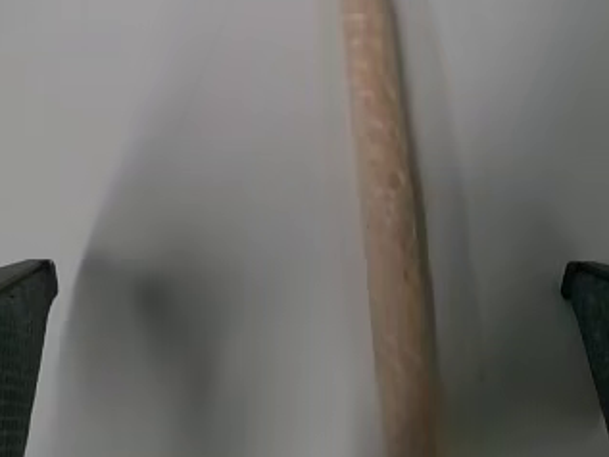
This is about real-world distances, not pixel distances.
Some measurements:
Give an estimate of the distance between pixel (383,335) and pixel (210,237). Answer in a sentence.
Answer: As the crow flies, pixel (383,335) to pixel (210,237) is 2.6 cm.
From the camera, how far is pixel (227,100)? Answer in a sentence.
Answer: Pixel (227,100) is at a depth of 10.5 cm.
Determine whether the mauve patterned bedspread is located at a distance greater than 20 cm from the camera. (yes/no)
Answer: I'd need a view that shows the mauve patterned bedspread, and this one doesn't.
